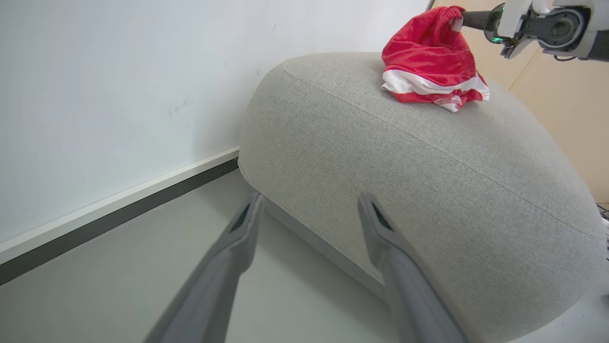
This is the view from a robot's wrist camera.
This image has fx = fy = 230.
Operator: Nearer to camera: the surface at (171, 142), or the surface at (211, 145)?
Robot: the surface at (171, 142)
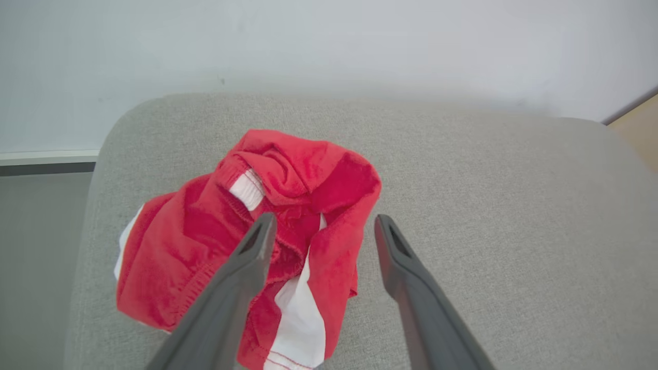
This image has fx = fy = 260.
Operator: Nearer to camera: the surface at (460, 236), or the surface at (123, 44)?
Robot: the surface at (460, 236)
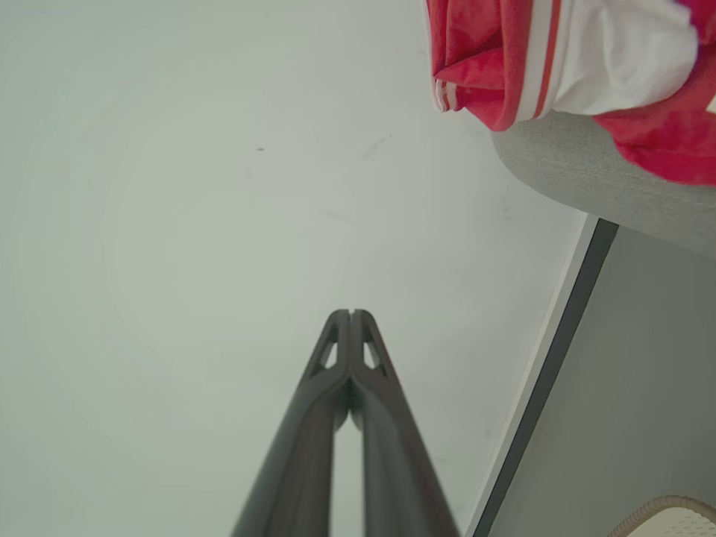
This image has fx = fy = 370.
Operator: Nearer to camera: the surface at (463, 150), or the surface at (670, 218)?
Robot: the surface at (670, 218)
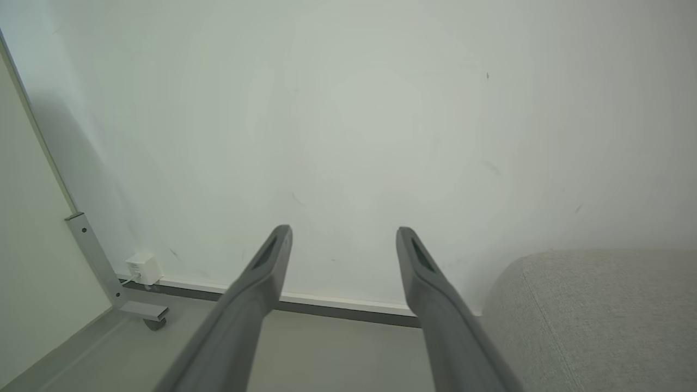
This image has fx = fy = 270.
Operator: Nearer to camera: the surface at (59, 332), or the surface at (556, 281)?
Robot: the surface at (556, 281)
